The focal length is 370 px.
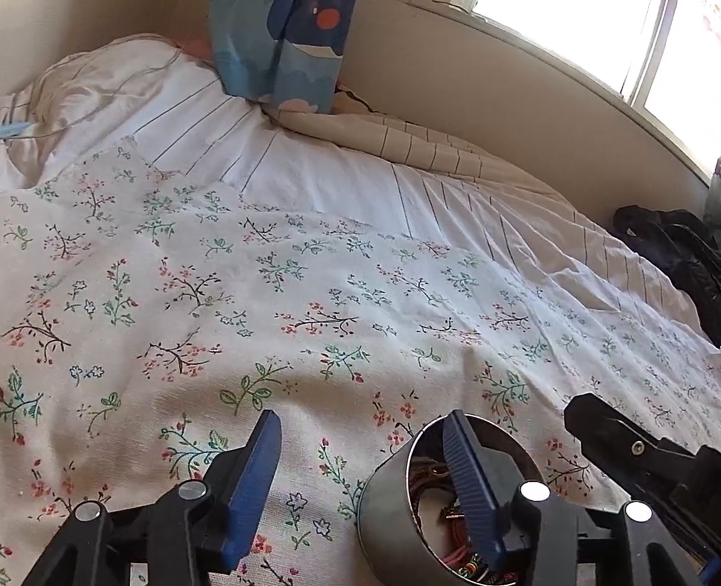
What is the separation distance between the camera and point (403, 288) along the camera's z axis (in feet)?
1.22

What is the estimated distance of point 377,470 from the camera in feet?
0.61

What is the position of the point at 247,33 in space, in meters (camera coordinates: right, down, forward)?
(-0.231, -0.549, 0.616)

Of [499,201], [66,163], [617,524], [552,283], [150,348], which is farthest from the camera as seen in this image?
[499,201]

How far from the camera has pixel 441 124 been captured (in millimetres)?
910

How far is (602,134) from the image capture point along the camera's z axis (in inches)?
34.31

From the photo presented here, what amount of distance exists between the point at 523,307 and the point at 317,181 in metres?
0.36

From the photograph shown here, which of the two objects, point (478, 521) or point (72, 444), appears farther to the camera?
point (72, 444)

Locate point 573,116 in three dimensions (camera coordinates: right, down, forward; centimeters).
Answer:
(61.1, -52.4, 86.1)

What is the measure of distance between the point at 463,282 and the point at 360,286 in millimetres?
148

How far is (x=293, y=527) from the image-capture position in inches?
5.74

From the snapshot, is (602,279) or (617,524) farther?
(602,279)

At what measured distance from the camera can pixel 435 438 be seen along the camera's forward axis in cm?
18.6

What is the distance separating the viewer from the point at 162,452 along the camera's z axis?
0.501ft

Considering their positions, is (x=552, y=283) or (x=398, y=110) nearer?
(x=552, y=283)

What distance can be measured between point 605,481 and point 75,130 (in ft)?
2.21

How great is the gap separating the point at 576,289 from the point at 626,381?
0.742 feet

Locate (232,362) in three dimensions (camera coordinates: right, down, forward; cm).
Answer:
(-7.4, 3.9, 20.3)

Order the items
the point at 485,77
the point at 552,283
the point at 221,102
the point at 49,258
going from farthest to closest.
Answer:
the point at 485,77 > the point at 221,102 > the point at 552,283 > the point at 49,258

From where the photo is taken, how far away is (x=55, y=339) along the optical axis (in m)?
0.17

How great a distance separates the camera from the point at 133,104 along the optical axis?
16.79 inches

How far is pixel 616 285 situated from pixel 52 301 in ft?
2.83

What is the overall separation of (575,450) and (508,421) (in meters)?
0.06
